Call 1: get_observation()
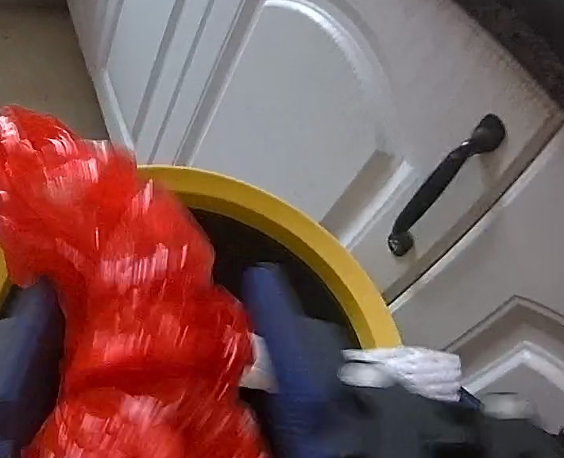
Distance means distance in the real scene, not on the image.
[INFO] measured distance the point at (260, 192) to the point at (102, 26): 73.6 centimeters
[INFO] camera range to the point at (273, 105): 46.8 centimeters
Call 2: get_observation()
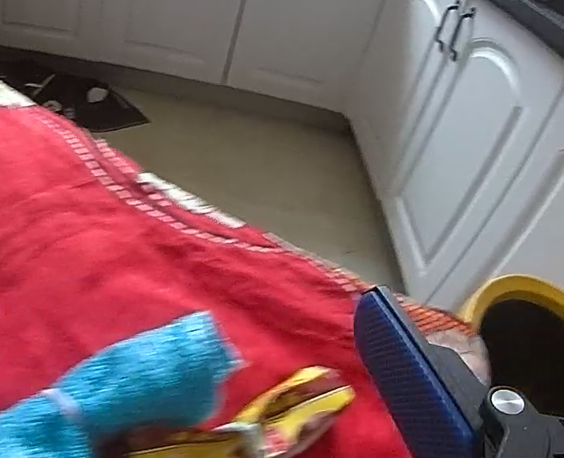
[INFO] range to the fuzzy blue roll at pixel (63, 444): 16.8 centimeters
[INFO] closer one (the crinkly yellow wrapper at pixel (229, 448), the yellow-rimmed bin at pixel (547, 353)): the crinkly yellow wrapper
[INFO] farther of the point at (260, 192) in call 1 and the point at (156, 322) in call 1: the point at (260, 192) in call 1
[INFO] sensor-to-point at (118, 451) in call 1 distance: 7.6 centimeters
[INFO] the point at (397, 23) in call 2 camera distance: 126.9 centimeters
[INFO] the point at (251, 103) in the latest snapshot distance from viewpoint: 155.0 centimeters
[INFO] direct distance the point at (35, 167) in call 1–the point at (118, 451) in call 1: 6.7 centimeters
